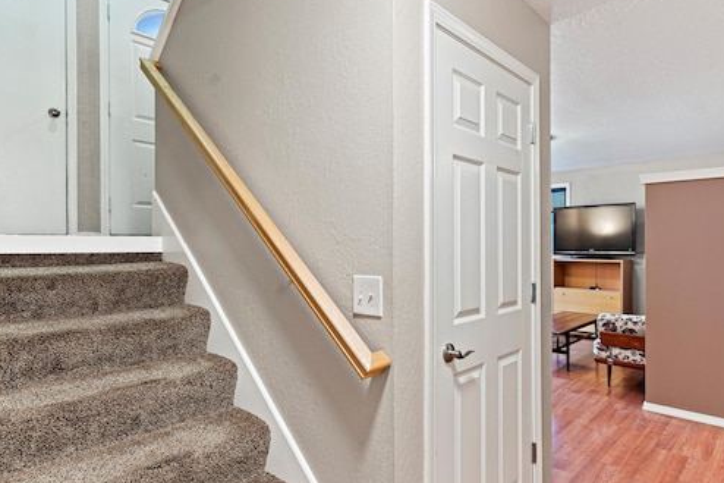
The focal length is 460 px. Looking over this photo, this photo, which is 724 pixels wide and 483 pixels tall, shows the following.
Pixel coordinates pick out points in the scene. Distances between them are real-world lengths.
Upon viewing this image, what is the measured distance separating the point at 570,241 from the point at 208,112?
21.1 feet

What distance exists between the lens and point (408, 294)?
1490 mm

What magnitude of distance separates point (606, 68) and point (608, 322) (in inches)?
90.0

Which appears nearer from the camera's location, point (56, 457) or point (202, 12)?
point (56, 457)

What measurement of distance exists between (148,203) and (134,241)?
122 cm

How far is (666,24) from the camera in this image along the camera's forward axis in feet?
7.96

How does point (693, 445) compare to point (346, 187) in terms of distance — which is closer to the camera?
point (346, 187)

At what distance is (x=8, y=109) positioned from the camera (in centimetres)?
305

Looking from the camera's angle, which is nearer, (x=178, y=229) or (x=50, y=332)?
(x=50, y=332)

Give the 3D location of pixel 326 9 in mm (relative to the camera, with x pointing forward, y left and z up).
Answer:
(1655, 124, 831)

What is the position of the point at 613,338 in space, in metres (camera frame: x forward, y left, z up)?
(4.05, -2.32, -0.89)

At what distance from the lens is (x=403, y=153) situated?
1.47 metres

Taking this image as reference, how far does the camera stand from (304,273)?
1.56 meters

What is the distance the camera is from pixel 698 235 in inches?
131

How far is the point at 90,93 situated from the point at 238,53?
6.42 feet

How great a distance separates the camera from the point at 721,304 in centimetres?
321

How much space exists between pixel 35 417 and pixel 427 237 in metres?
1.36

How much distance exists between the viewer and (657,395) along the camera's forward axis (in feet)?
11.4

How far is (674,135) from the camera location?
15.8ft

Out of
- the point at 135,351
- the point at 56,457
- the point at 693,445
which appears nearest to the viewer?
the point at 56,457

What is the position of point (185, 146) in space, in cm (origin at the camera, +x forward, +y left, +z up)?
(239, 89, 48)

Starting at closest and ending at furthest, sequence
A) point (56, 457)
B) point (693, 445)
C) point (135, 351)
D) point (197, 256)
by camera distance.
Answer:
point (56, 457) → point (135, 351) → point (197, 256) → point (693, 445)

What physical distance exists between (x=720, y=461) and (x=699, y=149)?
4281mm
